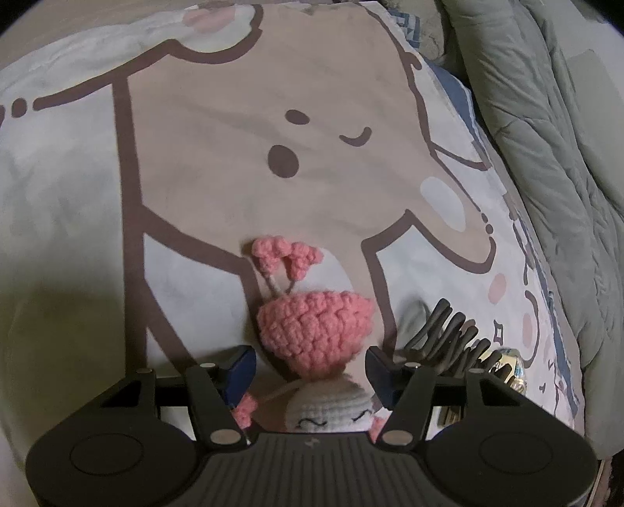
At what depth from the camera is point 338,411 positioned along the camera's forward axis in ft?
0.398

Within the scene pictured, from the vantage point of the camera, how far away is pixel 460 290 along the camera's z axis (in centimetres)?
25.3

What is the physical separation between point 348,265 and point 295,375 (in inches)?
3.25

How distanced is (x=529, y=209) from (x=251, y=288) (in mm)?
561

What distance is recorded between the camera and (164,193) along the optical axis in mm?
142

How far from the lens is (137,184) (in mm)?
134

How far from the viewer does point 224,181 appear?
6.39 inches

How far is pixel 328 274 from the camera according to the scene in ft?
0.624

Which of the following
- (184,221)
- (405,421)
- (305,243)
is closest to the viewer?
(405,421)

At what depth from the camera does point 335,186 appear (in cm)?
20.6

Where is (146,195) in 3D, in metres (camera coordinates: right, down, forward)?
(-0.091, -0.049, 0.136)

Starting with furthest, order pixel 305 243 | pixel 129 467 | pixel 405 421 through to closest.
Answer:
1. pixel 305 243
2. pixel 405 421
3. pixel 129 467

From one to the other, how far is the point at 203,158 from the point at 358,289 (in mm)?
134

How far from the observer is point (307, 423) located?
0.121 m

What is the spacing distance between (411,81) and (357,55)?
0.240 ft

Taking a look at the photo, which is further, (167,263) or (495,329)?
(495,329)

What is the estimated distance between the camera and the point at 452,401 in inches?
3.46

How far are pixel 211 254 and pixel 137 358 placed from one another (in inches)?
2.73

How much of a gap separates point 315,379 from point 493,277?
0.855 ft

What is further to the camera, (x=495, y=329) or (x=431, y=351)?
(x=495, y=329)

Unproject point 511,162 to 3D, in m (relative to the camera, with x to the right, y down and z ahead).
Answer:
(0.375, -0.230, 0.416)

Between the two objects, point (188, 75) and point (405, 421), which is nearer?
point (405, 421)

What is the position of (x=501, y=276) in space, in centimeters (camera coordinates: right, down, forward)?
(22.5, -1.0, 29.2)
